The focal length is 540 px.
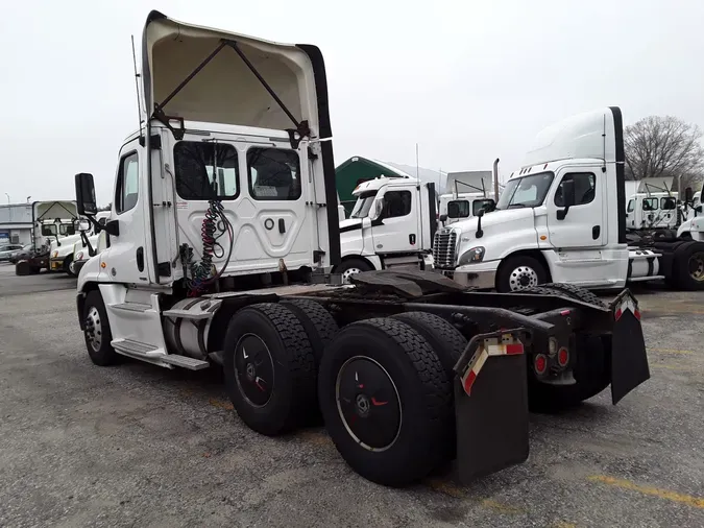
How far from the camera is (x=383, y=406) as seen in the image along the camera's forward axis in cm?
313

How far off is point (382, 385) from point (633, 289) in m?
11.9

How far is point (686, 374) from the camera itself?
533cm

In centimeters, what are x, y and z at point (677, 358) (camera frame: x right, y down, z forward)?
(359, 104, 594)

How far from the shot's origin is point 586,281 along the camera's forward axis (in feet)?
32.4

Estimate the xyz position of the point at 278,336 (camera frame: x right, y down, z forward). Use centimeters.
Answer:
(-53, 53, 391)

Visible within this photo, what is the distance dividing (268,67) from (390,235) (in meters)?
6.26

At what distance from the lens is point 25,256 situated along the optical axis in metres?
26.6

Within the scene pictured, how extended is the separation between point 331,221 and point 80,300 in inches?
138

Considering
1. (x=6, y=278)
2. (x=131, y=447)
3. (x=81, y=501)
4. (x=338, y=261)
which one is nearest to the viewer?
(x=81, y=501)

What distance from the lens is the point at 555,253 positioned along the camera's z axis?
31.7 ft

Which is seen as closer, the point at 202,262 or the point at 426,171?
the point at 202,262

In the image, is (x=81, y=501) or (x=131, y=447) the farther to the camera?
(x=131, y=447)

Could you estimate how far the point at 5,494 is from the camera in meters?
3.41

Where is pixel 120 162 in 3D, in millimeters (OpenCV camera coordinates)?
(-2565, -1126, 5961)

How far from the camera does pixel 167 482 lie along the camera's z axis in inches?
135

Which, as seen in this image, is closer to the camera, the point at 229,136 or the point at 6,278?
the point at 229,136

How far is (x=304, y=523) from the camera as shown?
113 inches

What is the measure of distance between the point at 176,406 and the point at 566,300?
355 cm

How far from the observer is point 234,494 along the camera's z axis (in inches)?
128

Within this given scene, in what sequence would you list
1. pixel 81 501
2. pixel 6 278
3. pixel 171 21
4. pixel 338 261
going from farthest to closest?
1. pixel 6 278
2. pixel 338 261
3. pixel 171 21
4. pixel 81 501

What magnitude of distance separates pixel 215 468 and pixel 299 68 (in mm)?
4307

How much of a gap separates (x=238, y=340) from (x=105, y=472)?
4.24 ft
